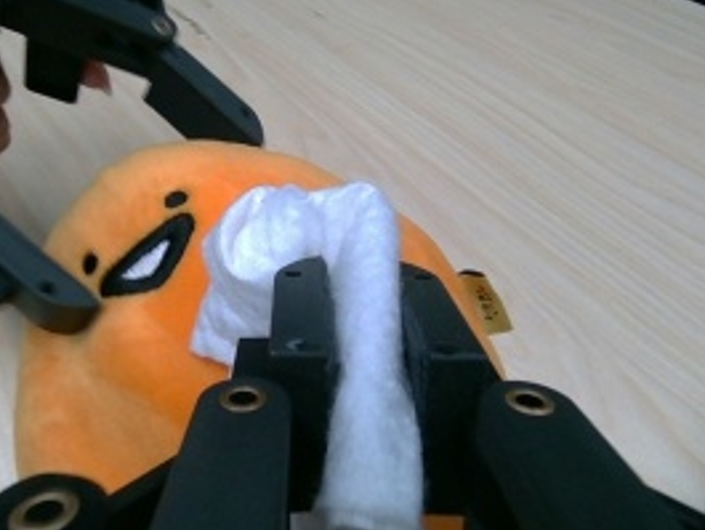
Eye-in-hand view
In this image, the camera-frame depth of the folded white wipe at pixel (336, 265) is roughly 0.101 metres.
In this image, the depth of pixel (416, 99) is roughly 0.351 metres.
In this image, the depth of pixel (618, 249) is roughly 0.287 metres.
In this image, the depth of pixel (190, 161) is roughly 0.146 metres.
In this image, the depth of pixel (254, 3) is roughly 0.414 metres.
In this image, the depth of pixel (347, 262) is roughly 0.098 metres.
